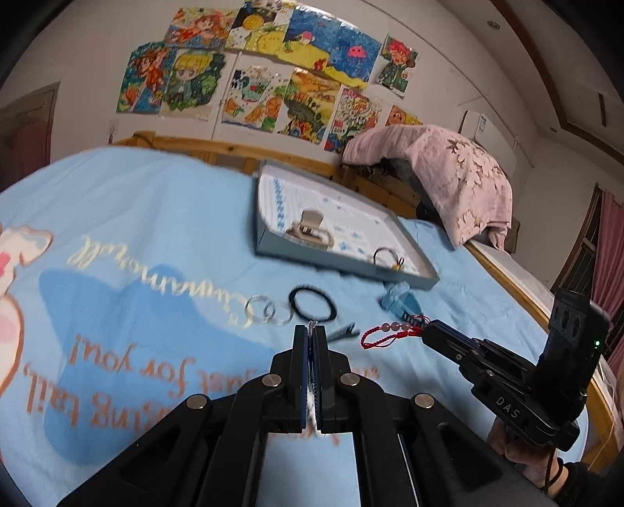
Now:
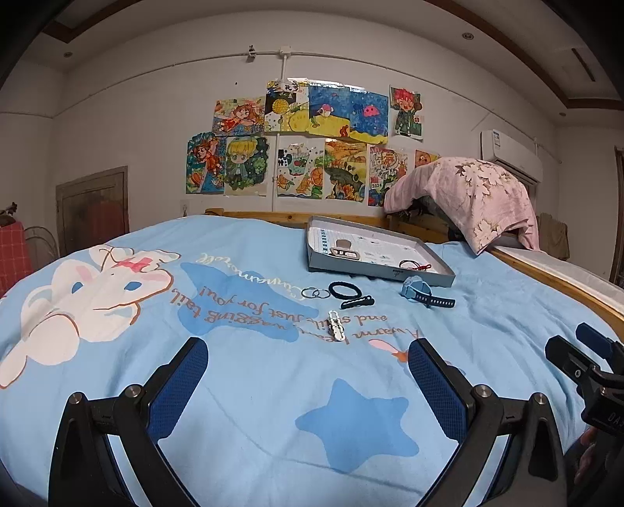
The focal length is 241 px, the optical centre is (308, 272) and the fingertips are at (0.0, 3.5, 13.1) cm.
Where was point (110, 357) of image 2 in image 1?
out of view
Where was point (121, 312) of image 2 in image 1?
out of view
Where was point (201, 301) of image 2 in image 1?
[77, 378]
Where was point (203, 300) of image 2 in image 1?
[79, 375]
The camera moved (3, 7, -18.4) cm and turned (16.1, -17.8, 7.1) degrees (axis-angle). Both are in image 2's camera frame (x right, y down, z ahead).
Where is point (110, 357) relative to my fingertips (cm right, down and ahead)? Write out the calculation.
Match in image 1: out of view, so can't triangulate
Depth ≈ 14.5 cm
Right of the camera ≈ -17.1 cm
Down from the camera ≈ 7.3 cm
From the fingertips = (right, down, depth) - fingertips = (-17.1, 7.3, 14.5) - (0.0, 3.5, 13.1) = (-17.1, 3.8, 1.4) cm
Between the fingers? no
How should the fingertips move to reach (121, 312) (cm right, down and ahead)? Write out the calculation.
Match in image 1: out of view, so can't triangulate
Depth ≈ 19.3 cm
Right of the camera ≈ -19.5 cm
Down from the camera ≈ 4.2 cm
From the fingertips = (right, down, depth) - fingertips = (-19.5, 4.2, 19.3) - (0.0, 3.5, 13.1) = (-19.5, 0.7, 6.2) cm
Between the fingers? no
